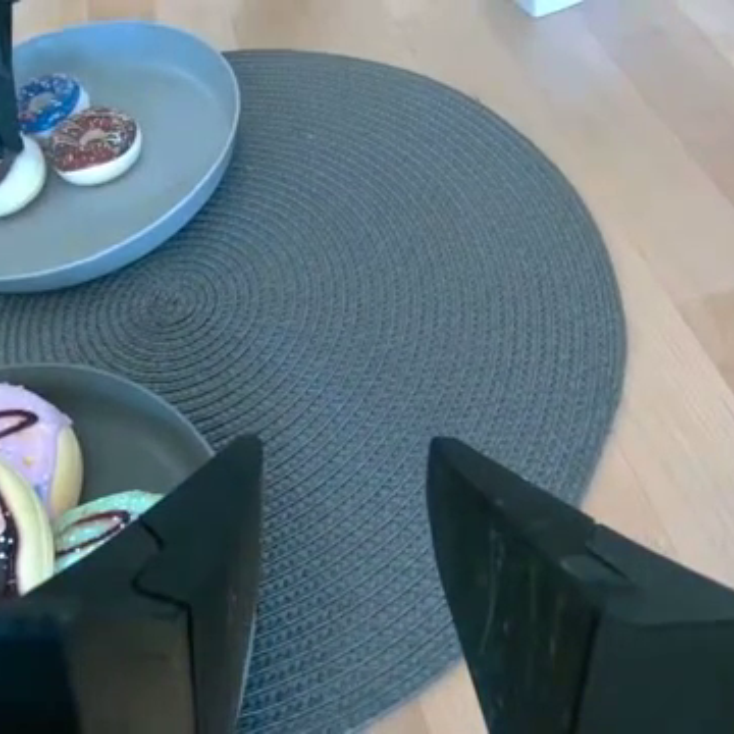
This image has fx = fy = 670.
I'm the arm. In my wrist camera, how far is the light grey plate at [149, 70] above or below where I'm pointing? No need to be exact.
8 centimeters up
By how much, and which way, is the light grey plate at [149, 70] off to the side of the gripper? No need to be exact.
9 centimeters left
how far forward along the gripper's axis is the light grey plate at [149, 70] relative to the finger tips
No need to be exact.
32 centimeters
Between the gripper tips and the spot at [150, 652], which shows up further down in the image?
the spot at [150, 652]
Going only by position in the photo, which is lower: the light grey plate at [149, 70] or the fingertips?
the fingertips
